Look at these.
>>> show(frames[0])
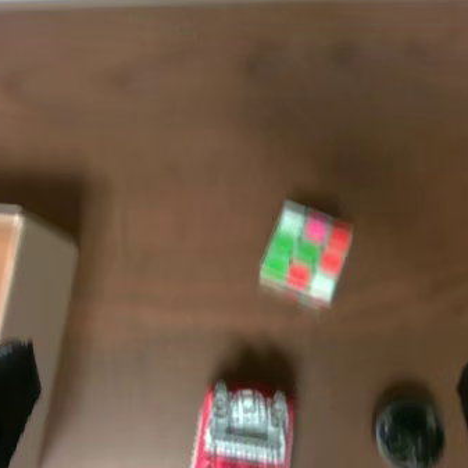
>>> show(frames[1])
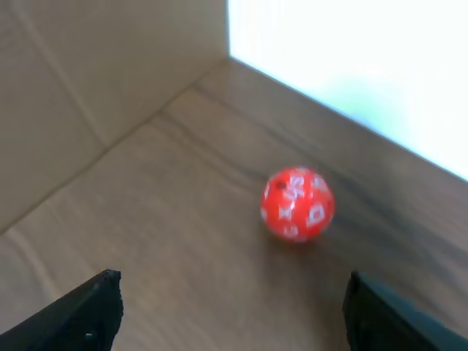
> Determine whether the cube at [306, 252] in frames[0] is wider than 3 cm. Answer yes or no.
Yes.
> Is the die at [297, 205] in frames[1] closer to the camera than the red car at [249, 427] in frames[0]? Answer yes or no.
Yes.
